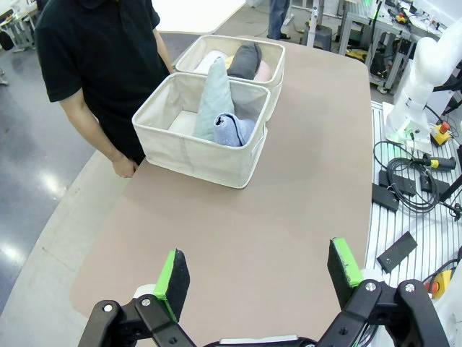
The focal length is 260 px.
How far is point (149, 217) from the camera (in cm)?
57.6
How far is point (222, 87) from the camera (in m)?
0.603
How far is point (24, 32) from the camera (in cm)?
316.9
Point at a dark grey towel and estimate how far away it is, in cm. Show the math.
Pixel: (244, 66)
Edges: (234, 55), (258, 67)
Span in pixels = √((258 - 234)² + (67 - 55)²) = 27 px
True span ≈ 7.6 cm
Distance = focal length × true span / span in pixels = 260 × 7.6 / 27 = 73.2 cm
